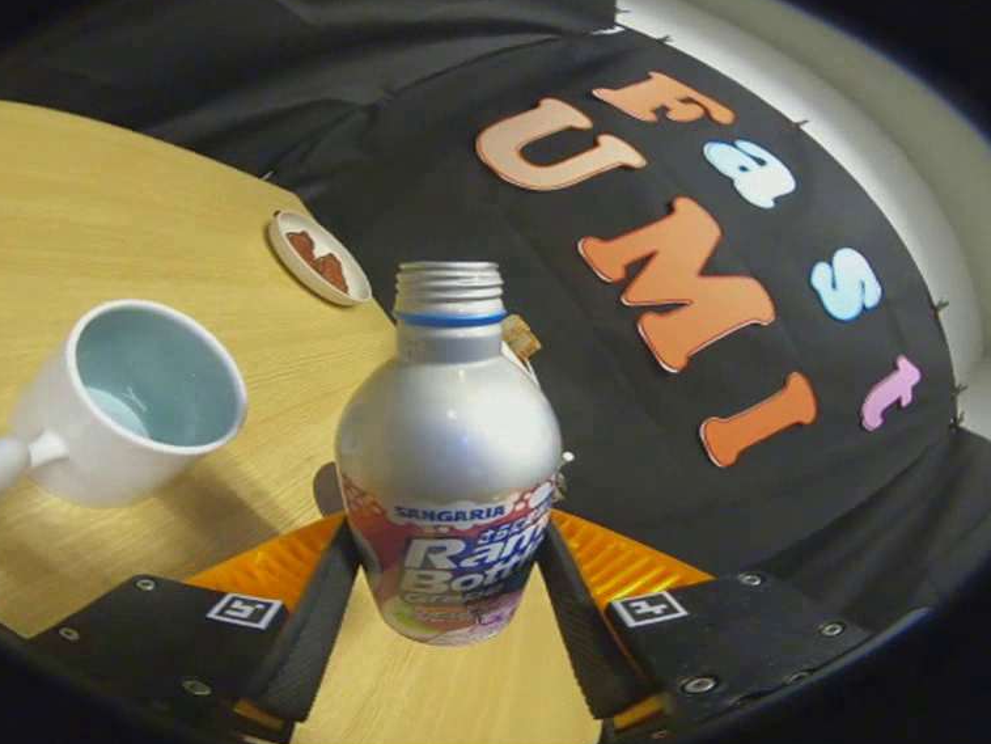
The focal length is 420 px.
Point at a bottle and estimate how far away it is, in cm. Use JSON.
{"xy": [445, 447], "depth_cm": 9.9}
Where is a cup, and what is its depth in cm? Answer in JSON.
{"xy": [131, 408], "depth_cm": 18.0}
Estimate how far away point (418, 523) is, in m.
0.103
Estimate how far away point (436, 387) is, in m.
0.105
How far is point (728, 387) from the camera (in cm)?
69.9
